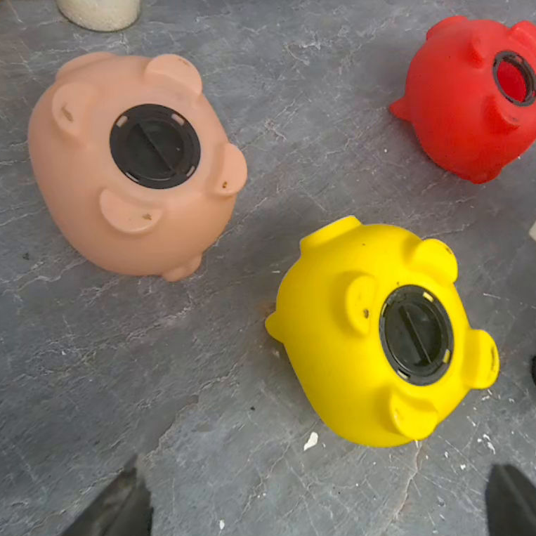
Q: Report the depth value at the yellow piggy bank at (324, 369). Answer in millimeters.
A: 232 millimeters
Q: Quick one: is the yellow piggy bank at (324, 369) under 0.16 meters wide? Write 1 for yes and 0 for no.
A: 1
